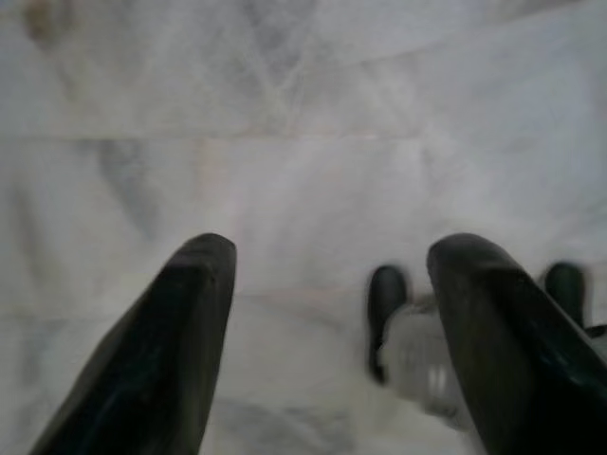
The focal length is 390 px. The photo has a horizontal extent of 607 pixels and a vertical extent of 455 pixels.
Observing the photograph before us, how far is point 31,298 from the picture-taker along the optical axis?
0.827 m

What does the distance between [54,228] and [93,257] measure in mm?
121

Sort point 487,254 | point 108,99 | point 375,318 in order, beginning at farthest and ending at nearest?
1. point 108,99
2. point 375,318
3. point 487,254

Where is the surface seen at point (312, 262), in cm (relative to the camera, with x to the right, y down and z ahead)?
(1.2, 5.6, 63.6)

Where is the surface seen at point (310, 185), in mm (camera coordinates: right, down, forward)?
(9, -72, 635)

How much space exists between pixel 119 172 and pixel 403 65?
0.551 metres

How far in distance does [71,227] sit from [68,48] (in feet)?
1.257

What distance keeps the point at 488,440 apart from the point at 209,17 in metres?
0.742

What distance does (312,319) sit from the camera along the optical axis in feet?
2.095

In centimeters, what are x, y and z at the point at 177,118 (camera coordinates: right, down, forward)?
(-22.3, -19.2, 66.9)

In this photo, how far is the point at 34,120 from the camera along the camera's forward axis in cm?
83.7

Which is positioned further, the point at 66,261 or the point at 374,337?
the point at 66,261

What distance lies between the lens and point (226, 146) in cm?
64.9

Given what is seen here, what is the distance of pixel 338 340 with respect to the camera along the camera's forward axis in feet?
2.086

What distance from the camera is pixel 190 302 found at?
0.216ft

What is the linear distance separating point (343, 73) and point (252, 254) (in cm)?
33.7

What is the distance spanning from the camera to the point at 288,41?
25.26 inches

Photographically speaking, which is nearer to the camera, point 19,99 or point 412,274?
point 412,274

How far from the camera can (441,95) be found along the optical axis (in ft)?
2.036

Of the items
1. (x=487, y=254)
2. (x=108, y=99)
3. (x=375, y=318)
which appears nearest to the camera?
(x=487, y=254)

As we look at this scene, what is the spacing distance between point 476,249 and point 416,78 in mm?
609

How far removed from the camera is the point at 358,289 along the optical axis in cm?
63.1

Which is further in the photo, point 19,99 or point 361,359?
point 19,99
